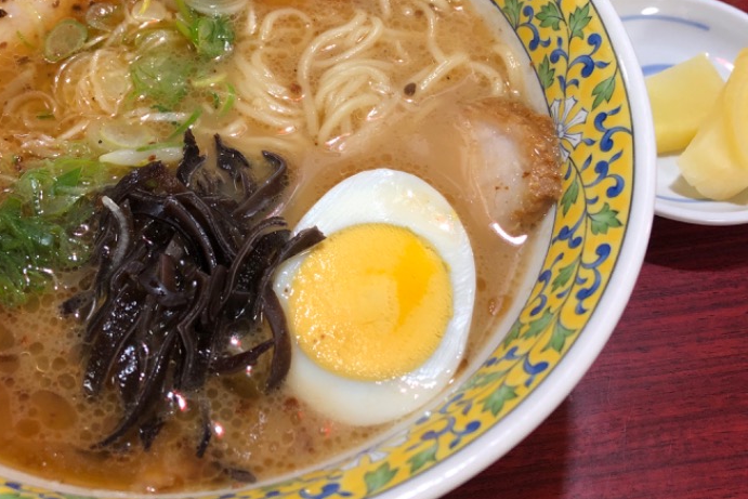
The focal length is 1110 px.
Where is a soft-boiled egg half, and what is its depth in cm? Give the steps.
Position in the image: (378, 299)
Edge pixels: (354, 422), (399, 171)
Apparent span = √((399 - 354)² + (422 - 171)²) = 255 px
Real span ≈ 5.4 cm
Distance from the camera = focal length × real span / apparent span = 1110 × 5.4 / 255 = 23.5 cm
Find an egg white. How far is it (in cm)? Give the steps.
Position in the image: (450, 248)
Edge pixels: (366, 423), (403, 172)
Apparent span = √((403 - 366)² + (423 - 172)²) = 254 px
Real span ≈ 5.6 cm
Distance from the camera = focal length × real span / apparent span = 1110 × 5.6 / 254 = 24.5 cm
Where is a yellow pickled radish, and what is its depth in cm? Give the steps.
Position in the image: (682, 101)
Edge pixels: (658, 153), (704, 54)
Apparent span = √((704 - 658)² + (153 - 54)²) = 109 px
Real span ≈ 2.8 cm
Distance from the camera = focal length × real span / apparent span = 1110 × 2.8 / 109 = 28.5 cm
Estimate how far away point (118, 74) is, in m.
0.280
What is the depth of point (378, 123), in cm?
27.2
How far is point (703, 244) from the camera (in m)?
0.274
